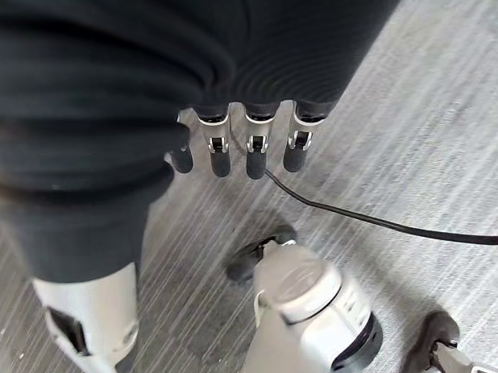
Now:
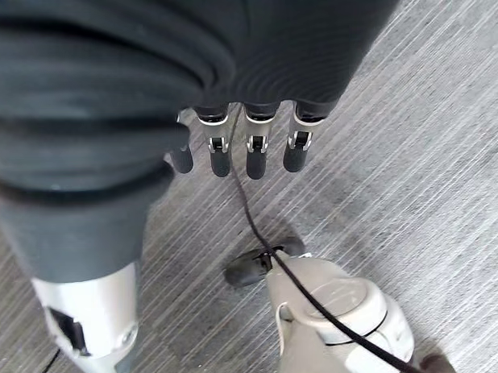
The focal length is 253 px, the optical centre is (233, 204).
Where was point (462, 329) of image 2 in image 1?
[459, 283]
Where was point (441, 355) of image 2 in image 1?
[441, 311]
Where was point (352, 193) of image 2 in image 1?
[332, 174]
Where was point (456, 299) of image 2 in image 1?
[448, 256]
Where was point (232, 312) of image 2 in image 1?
[240, 306]
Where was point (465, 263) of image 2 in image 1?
[451, 220]
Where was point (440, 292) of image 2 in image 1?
[431, 252]
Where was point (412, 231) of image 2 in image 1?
[394, 200]
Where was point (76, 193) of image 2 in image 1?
on the gripper
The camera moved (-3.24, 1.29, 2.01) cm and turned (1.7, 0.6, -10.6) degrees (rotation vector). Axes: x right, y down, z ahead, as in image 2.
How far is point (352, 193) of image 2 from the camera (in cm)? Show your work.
In image 1: (332, 174)
Lens distortion: small
Without the rotation = (332, 174) rotated by (-1.7, -0.6, 10.6) degrees = (332, 200)
Parallax in x = 332 − 352 = -20 px
Pixels from centre = 332 − 233 = 99 px
Depth = (focal length × move right − pixels from centre × move ahead) / parallax = (253 × (-3.24) − 99 × 2.01) / (-20) = (-819.72 − 198.99) / (-20) = -1018.71 / (-20) = 50.9 cm
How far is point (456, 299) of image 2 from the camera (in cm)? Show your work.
In image 1: (448, 256)
Lens distortion: small
Without the rotation = (448, 256) rotated by (-1.7, -0.6, 10.6) degrees = (431, 302)
Parallax in x = 431 − 456 = -25 px
Pixels from centre = 431 − 233 = 198 px
Depth = (focal length × move right − pixels from centre × move ahead) / parallax = (253 × (-3.24) − 198 × 2.01) / (-25) = (-819.72 − 397.98) / (-25) = -1217.7 / (-25) = 48.7 cm
